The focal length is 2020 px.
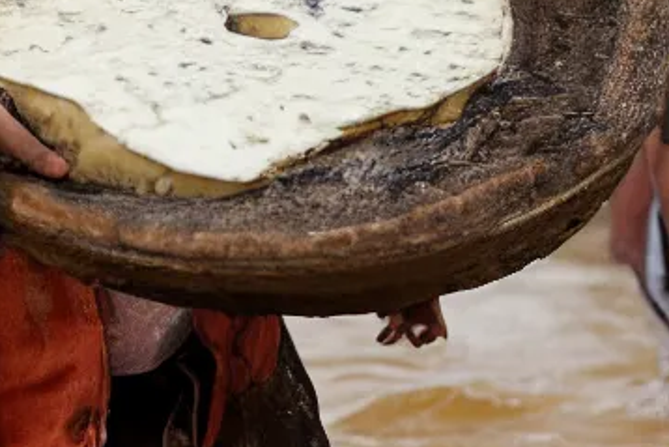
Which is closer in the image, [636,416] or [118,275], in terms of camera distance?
[118,275]

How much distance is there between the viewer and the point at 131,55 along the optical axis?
228 centimetres

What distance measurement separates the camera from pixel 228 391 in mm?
2485

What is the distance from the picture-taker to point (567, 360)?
23.7 feet

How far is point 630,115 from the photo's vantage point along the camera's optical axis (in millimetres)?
2175

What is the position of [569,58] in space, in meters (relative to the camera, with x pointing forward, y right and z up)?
(2.34, 0.27, 0.19)

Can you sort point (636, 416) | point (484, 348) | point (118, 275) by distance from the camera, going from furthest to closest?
point (484, 348) → point (636, 416) → point (118, 275)

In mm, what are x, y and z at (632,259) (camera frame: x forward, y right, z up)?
(5413, 799, -95)

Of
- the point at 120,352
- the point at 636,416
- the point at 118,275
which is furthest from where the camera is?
the point at 636,416

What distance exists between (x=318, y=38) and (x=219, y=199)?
356 mm

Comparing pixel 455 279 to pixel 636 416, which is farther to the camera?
pixel 636 416

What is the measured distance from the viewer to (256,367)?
8.24 feet

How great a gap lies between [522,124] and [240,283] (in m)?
0.41

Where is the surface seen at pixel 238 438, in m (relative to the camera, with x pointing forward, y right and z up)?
(2.50, -0.12, -0.27)

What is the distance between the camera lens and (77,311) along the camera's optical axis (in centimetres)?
230

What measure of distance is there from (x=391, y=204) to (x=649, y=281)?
3.43 metres

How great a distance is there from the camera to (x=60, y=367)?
7.58 feet

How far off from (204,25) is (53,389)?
1.49ft

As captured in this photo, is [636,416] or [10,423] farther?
[636,416]

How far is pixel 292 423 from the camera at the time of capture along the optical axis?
8.44ft

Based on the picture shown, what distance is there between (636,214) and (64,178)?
345cm

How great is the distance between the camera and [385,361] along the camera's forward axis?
7068 millimetres

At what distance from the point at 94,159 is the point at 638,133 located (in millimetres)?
581
